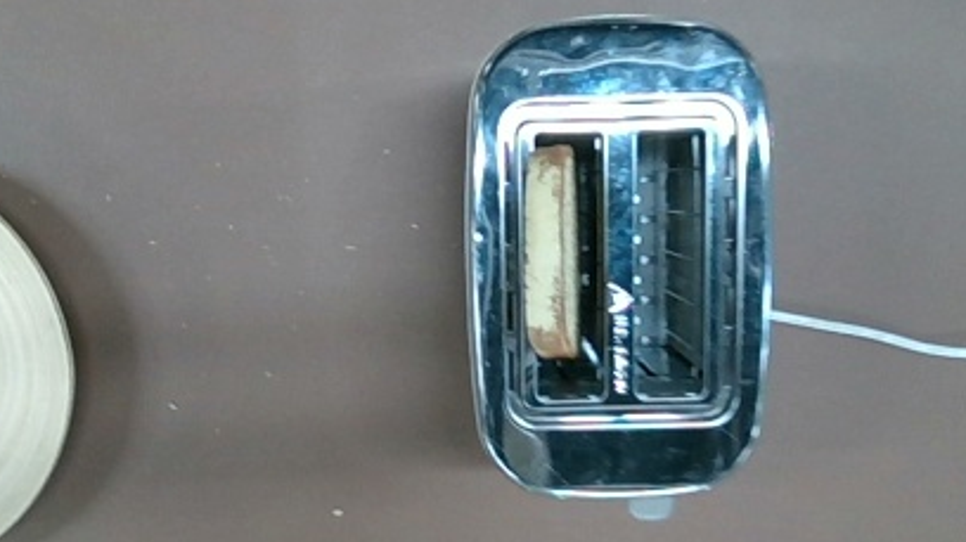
Ignore everything else; how wide is the toaster located at (616, 131) in centimetres? 15.3
What is the distance between the camera and the toaster located at (616, 131) in centimetres? 46.2
Let me know the length of the toaster located at (616, 131). (in centimetres) 24.7
